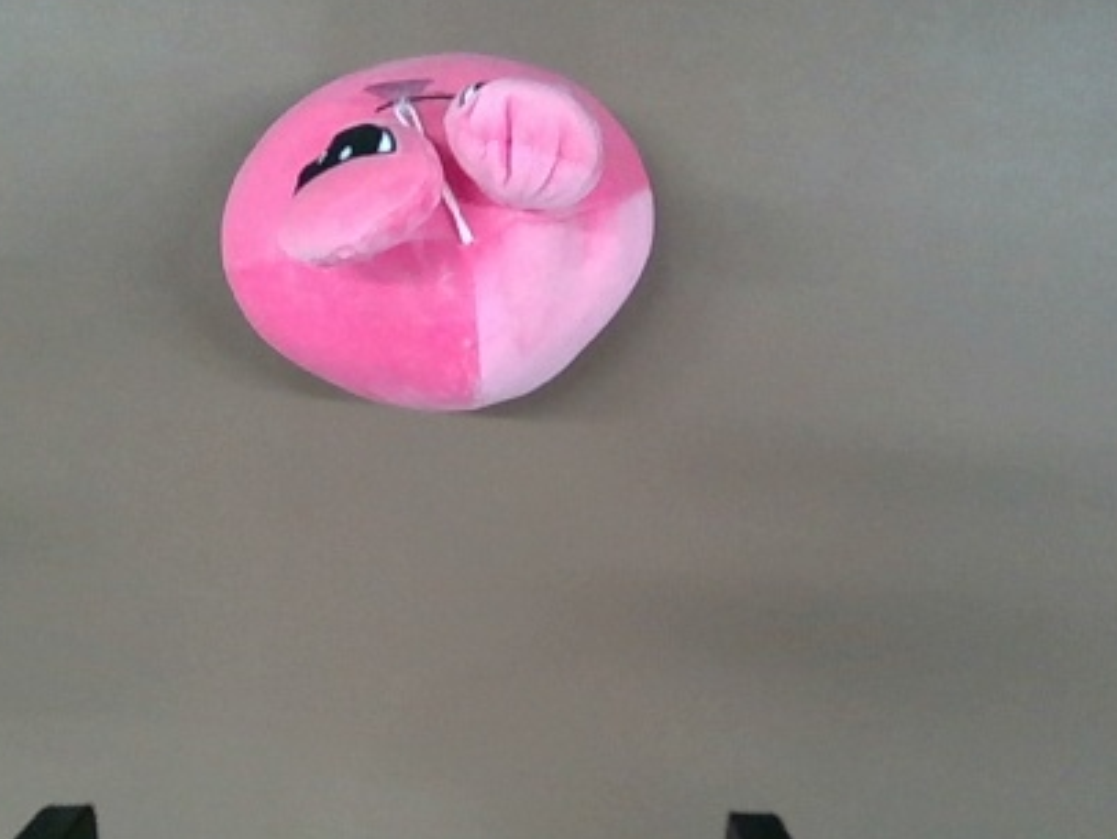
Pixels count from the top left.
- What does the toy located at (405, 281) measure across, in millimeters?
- Somewhere near 183mm.
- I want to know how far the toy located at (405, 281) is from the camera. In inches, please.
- That's 16.2in.
